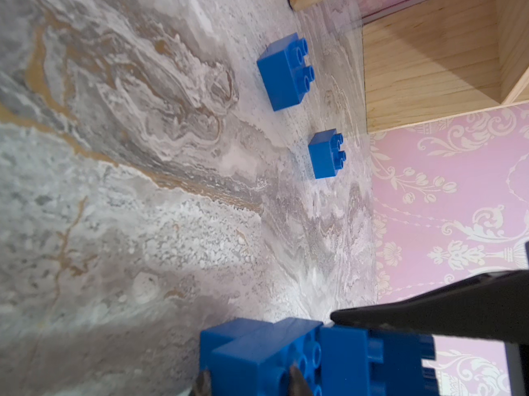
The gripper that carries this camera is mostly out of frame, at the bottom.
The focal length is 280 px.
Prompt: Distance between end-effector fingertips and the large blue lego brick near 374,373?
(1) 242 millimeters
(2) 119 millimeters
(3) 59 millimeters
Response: 3

